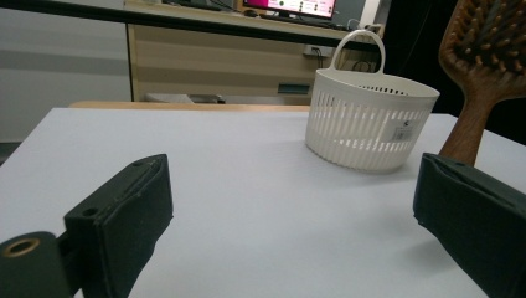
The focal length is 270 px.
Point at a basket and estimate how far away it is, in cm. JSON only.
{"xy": [371, 107], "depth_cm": 29.3}
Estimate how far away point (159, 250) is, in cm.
18.8
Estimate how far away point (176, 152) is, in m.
0.315
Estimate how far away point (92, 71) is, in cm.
121.1
